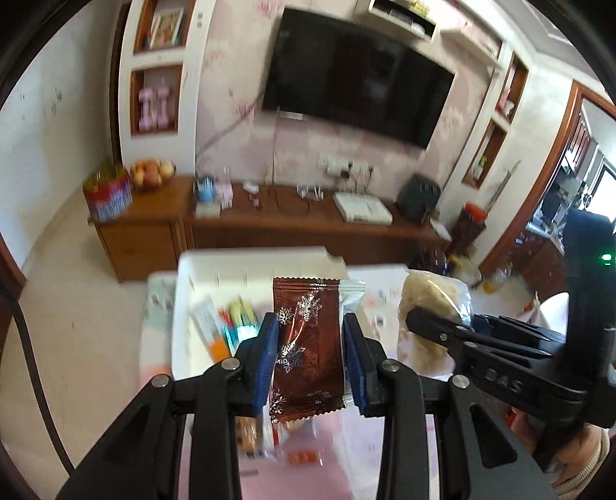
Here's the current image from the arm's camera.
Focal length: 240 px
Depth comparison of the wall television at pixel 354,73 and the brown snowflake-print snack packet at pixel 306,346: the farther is the wall television.
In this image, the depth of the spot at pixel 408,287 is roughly 17.3 cm.
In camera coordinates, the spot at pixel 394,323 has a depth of 49.4 cm.
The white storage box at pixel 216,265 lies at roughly 43.5 cm from the camera.
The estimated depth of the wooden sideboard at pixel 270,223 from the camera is 114.2 cm.
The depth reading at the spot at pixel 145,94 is 75.1 cm.
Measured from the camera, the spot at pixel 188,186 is 103.2 cm away.
